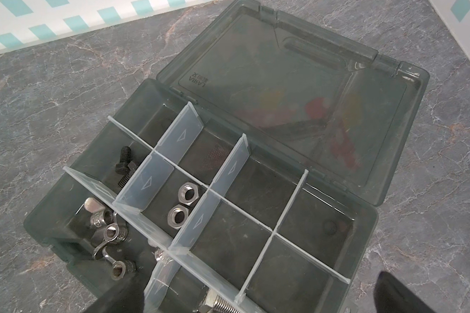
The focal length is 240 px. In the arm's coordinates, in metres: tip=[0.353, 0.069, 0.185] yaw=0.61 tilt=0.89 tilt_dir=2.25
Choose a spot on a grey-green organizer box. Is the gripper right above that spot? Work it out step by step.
Grey-green organizer box: pixel (365, 238)
Spot straight below the gripper: (271, 276)
Error right in the picture ≈ 0.087 m
Error up in the picture ≈ 0.031 m
Picture right, in the arm's axes = (cos(yaw), sin(yaw)) = (cos(0.61), sin(0.61)) = (0.820, 0.573)
Picture up, in the arm's axes = (-sin(yaw), cos(yaw)) = (-0.573, 0.820)
Move = error right · picture right + error up · picture up = 0.087 · (0.820, 0.573) + 0.031 · (-0.573, 0.820) = (0.054, 0.075) m
Goal = tip + move = (0.353, 0.069) + (0.054, 0.075) = (0.407, 0.144) m
Distance to move = √(0.054² + 0.075²) = 0.092 m
Lined up (within 0.02 m)? 0.092 ≥ 0.02, so no
